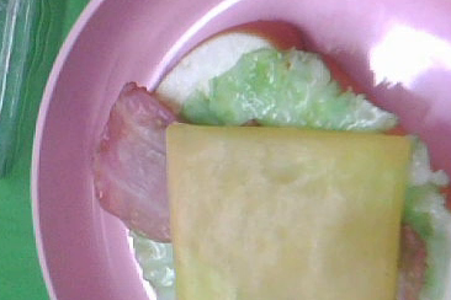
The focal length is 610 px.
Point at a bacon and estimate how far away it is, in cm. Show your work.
Pixel: (131, 189)
Edge pixels: (129, 227), (137, 86)
Span in the image = √((137 − 129)² + (227 − 86)²) = 141 px
Physical span ≈ 5.1 cm
Depth = focal length × physical span ÷ span in the image = 610 × 5.1 ÷ 141 = 22.1 cm
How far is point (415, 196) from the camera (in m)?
0.184
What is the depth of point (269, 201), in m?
0.193
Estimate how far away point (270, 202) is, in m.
0.193
